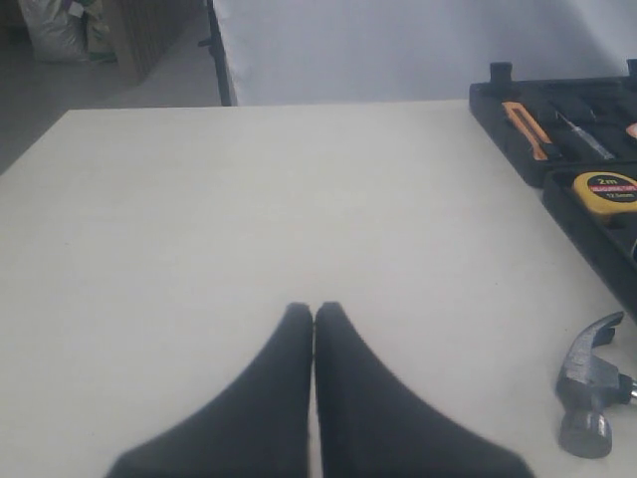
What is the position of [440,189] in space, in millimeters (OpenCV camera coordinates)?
(119, -26, 470)

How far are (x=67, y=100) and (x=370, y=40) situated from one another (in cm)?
250.0

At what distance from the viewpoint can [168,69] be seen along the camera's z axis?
10.032 feet

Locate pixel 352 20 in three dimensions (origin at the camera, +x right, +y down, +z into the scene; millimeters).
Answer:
(51, -279, 701)

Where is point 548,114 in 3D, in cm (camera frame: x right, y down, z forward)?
(24.4, -10.8, 51.8)

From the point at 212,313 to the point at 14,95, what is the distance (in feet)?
9.938

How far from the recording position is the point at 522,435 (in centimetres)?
27.9

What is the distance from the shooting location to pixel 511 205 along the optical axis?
440 mm

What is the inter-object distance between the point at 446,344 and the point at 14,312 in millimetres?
337

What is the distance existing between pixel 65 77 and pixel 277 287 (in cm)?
317.5

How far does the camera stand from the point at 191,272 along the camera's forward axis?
1.344 ft

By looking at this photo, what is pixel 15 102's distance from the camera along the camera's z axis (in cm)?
272.2

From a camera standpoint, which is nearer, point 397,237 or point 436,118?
point 397,237

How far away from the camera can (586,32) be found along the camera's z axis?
2.130 ft

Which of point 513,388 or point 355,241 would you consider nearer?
point 513,388

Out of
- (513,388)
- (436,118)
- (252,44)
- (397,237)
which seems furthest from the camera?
(252,44)

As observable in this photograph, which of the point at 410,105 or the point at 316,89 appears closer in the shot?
the point at 410,105

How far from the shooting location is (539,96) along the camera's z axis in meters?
0.560

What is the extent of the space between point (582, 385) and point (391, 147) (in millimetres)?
323

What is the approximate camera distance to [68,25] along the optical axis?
9.976 ft

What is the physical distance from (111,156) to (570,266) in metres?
0.483

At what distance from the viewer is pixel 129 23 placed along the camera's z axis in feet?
9.243

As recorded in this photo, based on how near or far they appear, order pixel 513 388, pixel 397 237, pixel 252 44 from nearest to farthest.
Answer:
pixel 513 388 < pixel 397 237 < pixel 252 44
